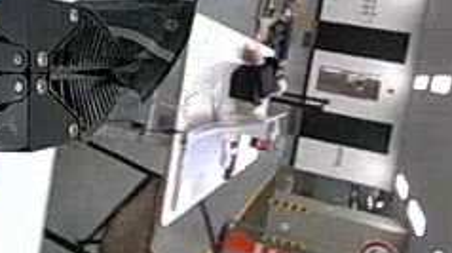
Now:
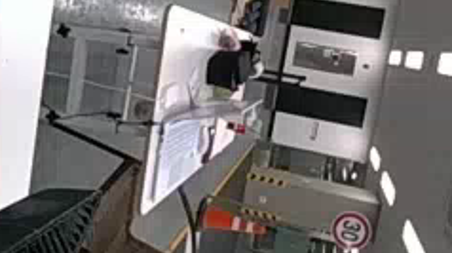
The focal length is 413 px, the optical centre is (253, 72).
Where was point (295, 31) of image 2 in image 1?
[318, 55]
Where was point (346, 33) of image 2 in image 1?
[370, 57]
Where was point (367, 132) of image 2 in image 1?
[393, 159]
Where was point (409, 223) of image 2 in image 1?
out of view
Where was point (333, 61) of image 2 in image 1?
[357, 86]
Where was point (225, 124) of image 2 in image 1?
[248, 140]
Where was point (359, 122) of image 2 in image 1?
[385, 149]
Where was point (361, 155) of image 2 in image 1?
[387, 182]
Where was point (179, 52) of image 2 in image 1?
[202, 62]
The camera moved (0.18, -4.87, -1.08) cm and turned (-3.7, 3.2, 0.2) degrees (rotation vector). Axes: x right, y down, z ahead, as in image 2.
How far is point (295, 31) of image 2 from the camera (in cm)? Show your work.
Match in image 1: (318, 55)
Lens distortion: small
Without the rotation = (318, 55) rotated by (3.7, -3.2, -0.2) degrees = (295, 28)
Disparity in y = 28 - 31 = -3 px, too small to triangulate
Depth by eye ≈ 894.4 cm
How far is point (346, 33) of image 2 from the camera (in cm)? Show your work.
Match in image 1: (370, 57)
Lens distortion: small
Without the rotation = (370, 57) rotated by (3.7, -3.2, -0.2) degrees = (346, 30)
Disparity in y = 30 - 33 = -3 px, too small to triangulate
Depth by eye ≈ 884.8 cm
